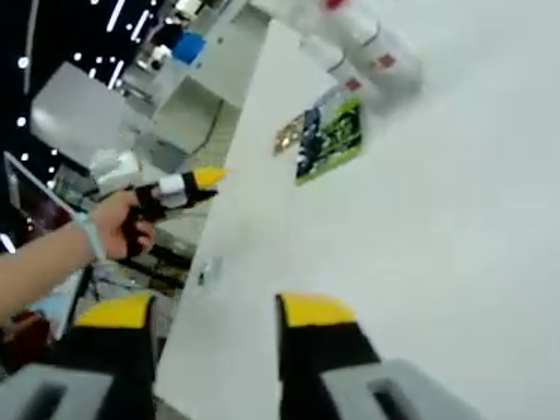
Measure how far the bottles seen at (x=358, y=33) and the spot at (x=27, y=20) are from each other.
3.834 metres.
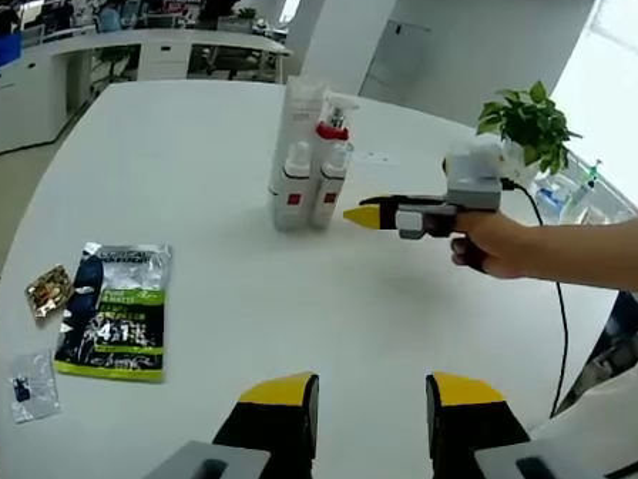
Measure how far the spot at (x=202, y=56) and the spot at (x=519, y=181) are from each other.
3.270 metres.
